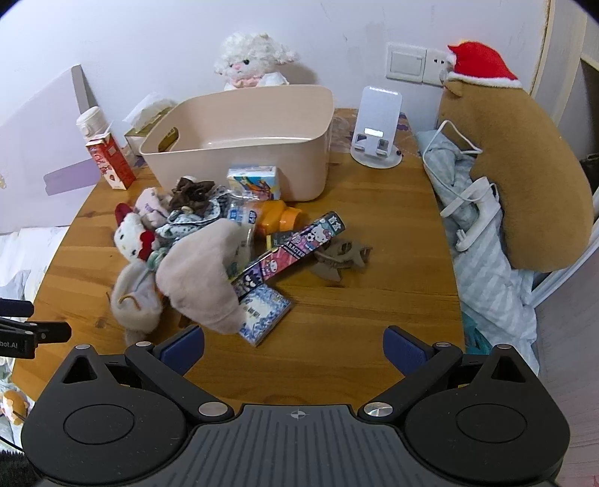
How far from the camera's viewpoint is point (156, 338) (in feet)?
1.061

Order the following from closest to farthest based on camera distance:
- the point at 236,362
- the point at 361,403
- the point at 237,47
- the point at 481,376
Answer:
the point at 481,376, the point at 361,403, the point at 236,362, the point at 237,47

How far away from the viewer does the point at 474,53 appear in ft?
1.121

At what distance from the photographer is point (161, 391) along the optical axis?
62 millimetres

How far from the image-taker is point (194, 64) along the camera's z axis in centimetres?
49.7

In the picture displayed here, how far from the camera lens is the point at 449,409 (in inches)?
2.04

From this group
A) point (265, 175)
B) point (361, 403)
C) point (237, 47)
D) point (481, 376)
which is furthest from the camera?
point (237, 47)

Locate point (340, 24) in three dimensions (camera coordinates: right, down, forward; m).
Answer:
(0.089, -0.488, 0.412)

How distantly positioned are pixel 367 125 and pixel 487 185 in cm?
24.3

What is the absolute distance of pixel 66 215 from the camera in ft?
2.494

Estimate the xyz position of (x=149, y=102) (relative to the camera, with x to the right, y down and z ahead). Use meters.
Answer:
(-0.341, -0.370, 0.501)

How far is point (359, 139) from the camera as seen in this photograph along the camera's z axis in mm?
423

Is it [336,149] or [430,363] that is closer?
[430,363]

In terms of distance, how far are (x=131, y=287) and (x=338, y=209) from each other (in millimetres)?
311

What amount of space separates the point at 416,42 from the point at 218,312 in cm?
63.8

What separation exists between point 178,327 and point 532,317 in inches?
29.54

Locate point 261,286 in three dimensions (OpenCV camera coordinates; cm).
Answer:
(-4.2, 2.7, 32.6)

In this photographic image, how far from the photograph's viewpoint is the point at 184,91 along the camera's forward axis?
559mm

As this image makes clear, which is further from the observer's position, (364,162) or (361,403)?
(364,162)

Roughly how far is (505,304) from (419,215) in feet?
0.724

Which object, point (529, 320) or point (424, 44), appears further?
point (529, 320)

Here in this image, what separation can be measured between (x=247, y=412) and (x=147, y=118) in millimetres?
670

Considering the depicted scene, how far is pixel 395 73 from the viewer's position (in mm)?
494
